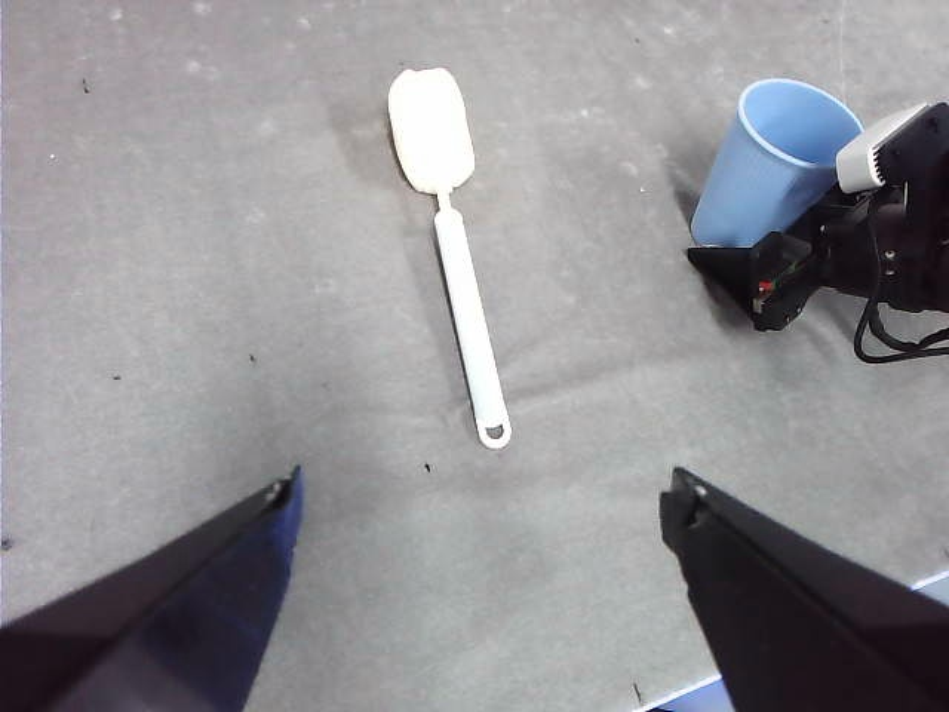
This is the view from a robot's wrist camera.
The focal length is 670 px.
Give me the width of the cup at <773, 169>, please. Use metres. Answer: Maybe 0.069 metres.
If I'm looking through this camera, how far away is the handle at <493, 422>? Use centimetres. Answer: 39.0 centimetres.
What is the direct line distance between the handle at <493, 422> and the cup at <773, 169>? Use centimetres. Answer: approx 22.5 centimetres
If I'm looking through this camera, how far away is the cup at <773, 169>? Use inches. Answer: Looks like 15.9 inches.
